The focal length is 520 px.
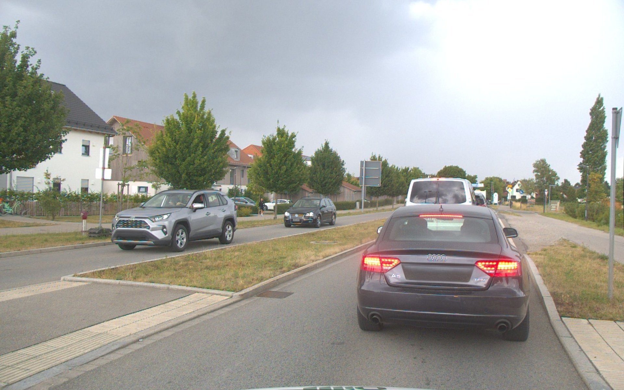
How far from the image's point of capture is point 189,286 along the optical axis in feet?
27.4

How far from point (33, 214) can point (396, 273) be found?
32.2m

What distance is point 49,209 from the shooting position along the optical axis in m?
29.9

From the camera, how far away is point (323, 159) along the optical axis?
51084mm

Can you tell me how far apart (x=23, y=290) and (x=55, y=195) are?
27913mm

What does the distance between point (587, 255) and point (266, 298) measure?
30.5ft

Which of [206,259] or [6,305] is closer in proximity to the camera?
[6,305]

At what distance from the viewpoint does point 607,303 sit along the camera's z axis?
7.08m

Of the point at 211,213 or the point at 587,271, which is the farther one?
the point at 211,213

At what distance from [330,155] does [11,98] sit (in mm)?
36206

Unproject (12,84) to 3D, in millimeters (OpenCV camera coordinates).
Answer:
(-9829, -3296, 16924)

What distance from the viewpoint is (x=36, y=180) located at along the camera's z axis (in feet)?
119

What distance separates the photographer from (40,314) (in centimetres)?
650

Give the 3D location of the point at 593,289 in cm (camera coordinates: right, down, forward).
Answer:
(429, 144, 815)

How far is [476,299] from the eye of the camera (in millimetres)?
4778

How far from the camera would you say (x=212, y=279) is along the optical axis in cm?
889

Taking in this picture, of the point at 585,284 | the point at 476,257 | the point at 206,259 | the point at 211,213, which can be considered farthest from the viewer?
the point at 211,213

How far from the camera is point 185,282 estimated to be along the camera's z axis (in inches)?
338

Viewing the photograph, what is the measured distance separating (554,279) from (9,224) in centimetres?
2649

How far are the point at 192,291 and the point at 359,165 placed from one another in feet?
177

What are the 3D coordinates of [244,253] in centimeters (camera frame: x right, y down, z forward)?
(-179, 144, 1294)

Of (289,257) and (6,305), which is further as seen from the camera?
(289,257)

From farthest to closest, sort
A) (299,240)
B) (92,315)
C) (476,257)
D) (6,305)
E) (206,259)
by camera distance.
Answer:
(299,240), (206,259), (6,305), (92,315), (476,257)
